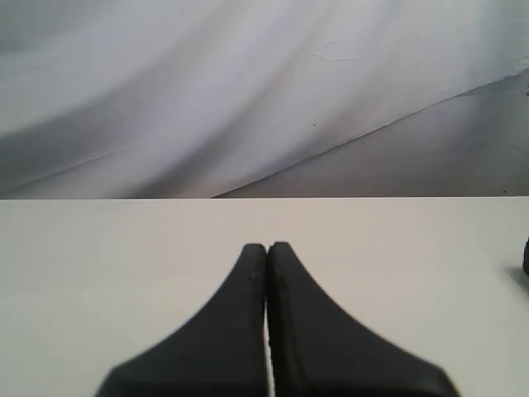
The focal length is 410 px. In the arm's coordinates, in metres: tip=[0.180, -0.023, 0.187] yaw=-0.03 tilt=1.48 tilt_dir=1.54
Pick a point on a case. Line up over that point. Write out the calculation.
Case: at (526, 255)
Going straight down, the gripper lands: below the image
Offset right in the image ≈ 0.287 m
Offset up in the image ≈ 0.272 m
Image right, in the arm's axes = (cos(yaw), sin(yaw)) = (cos(-0.03), sin(-0.03)) = (1.000, -0.030)
Image up, in the arm's axes = (-sin(yaw), cos(yaw)) = (0.030, 1.000)
Move = offset right × image right + offset up × image up = 0.287 × (1.000, -0.030) + 0.272 × (0.030, 1.000) = (0.295, 0.263) m
Target = tip + move = (0.180, -0.023) + (0.295, 0.263) = (0.475, 0.240) m
Length of the move = √(0.295² + 0.263²) = 0.395 m
Lined up before the move (within 0.02 m)? 0.395 ≥ 0.02, so no
